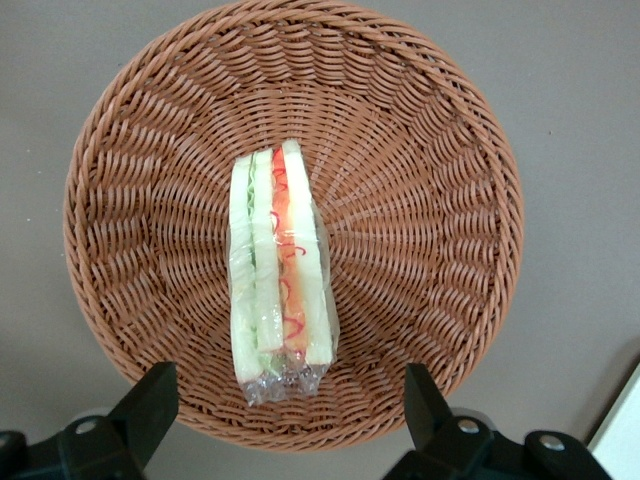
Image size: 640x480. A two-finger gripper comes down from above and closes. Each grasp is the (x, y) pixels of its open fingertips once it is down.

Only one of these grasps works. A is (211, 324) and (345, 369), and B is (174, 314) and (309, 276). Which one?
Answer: A

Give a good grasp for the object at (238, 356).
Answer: [[211, 309], [350, 278]]

